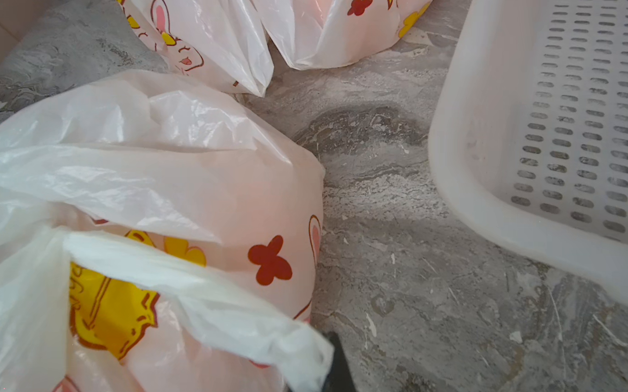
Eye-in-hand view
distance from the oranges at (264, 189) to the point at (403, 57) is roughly 0.201m
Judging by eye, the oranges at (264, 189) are 0.167m from the camera.
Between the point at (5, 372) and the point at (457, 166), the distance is 0.171m.
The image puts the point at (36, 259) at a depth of 0.125m.
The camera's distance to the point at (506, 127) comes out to 0.219m.
